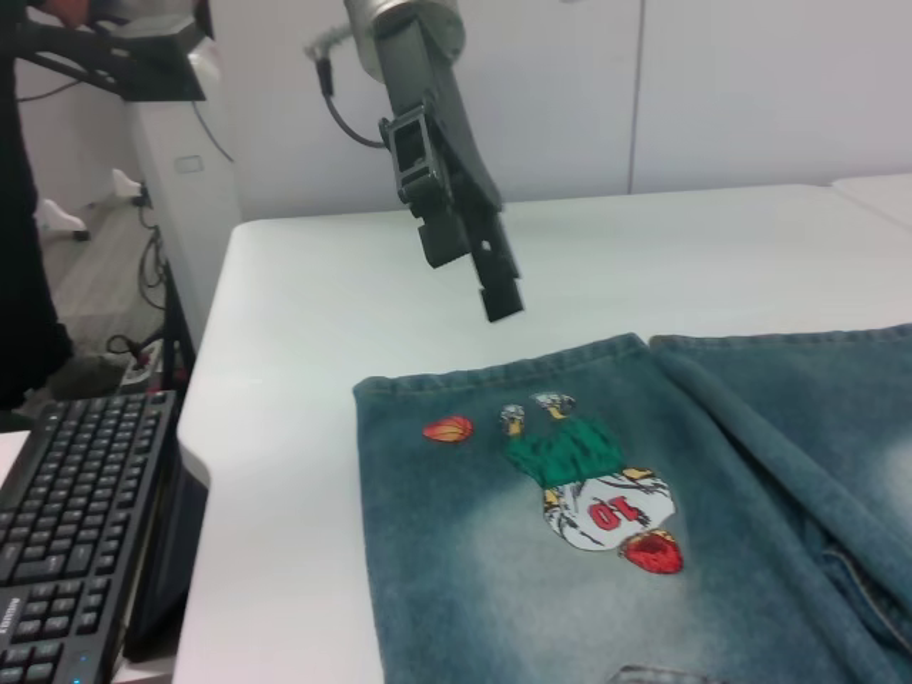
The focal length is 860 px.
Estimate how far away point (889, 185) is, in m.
0.878
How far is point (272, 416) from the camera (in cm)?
50.6
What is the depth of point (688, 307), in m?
0.628
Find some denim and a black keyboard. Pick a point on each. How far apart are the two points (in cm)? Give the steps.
Denim: pixel (495, 590), depth: about 37.2 cm
Black keyboard: pixel (77, 492), depth: about 72.4 cm
Offset in the image plane: about 33.5 cm
Depth offset = 72.4 - 37.2 = 35.2 cm
Distance = sqrt(offset in the image plane^2 + depth offset^2) = sqrt(33.5^2 + 35.2^2) = 48.6 cm
